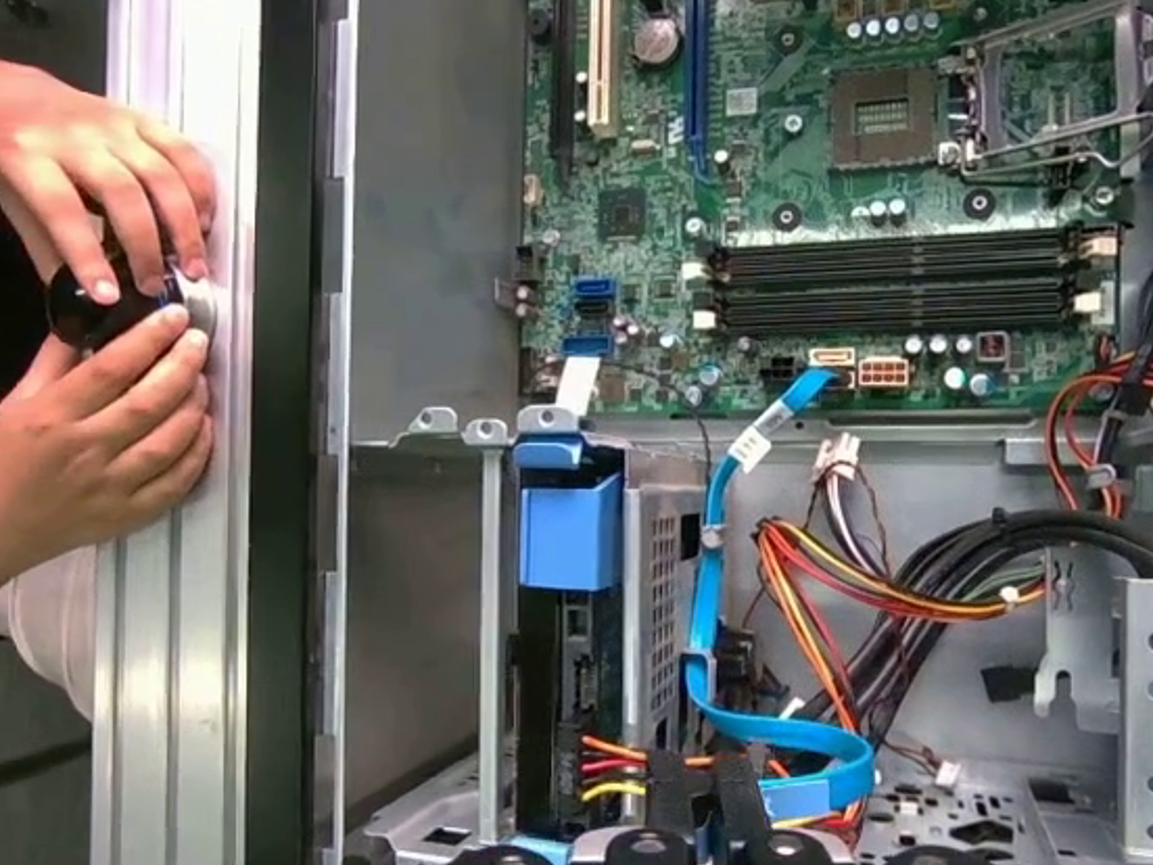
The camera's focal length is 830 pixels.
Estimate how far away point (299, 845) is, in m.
0.222
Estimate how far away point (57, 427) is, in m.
0.408
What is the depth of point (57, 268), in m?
0.427
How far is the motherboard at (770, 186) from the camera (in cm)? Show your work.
Real span ≈ 24.4 cm
Edges: (525, 186), (1122, 186)
Apparent span = 1122 - 525 = 597 px
Distance = focal length * real span / apparent span = 830 * 24.4 / 597 = 33.9 cm
